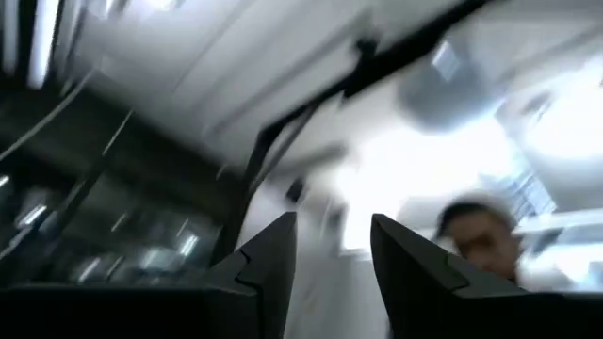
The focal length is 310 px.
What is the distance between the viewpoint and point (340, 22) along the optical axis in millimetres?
1215

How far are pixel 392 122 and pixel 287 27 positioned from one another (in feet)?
2.249

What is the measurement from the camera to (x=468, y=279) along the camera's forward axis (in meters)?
0.061

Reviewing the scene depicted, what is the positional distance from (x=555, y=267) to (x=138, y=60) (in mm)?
2596

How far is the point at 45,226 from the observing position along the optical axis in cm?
218.4

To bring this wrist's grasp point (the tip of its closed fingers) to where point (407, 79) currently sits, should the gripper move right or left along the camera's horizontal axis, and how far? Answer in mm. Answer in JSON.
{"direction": "right", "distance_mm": 347}

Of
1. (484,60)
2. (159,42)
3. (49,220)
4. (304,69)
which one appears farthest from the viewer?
(49,220)

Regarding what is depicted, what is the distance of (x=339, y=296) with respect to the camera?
7.545 feet

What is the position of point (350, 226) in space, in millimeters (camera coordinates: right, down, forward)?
(371, 438, 2483)

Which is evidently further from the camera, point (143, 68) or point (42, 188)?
point (42, 188)

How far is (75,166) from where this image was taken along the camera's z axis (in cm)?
230.6

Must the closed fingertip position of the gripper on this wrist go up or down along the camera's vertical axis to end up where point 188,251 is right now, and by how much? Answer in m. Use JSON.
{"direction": "down", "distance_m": 0.626}

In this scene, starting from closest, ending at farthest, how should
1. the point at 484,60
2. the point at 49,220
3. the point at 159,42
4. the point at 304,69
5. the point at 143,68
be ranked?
1. the point at 484,60
2. the point at 304,69
3. the point at 159,42
4. the point at 143,68
5. the point at 49,220

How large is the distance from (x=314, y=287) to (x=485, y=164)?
1.479m

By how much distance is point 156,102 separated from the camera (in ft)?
6.918

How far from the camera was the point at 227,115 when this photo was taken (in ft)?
6.478

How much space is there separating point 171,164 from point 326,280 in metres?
1.578

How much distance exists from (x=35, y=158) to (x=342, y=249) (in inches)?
95.18

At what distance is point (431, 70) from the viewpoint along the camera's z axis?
103.5 cm

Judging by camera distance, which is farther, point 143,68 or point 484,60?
point 143,68

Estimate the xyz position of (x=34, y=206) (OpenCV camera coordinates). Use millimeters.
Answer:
(-1956, 247, 2184)

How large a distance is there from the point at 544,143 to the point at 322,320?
1.774 metres

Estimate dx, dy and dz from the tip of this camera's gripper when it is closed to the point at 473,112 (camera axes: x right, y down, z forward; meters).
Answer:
(0.605, -0.238, 0.992)

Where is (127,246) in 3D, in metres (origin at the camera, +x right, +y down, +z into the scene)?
(-1.368, 0.570, 2.342)

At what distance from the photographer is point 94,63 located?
1.967 m

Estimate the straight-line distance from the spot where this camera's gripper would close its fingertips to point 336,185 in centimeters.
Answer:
207.2

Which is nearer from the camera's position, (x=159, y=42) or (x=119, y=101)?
(x=159, y=42)
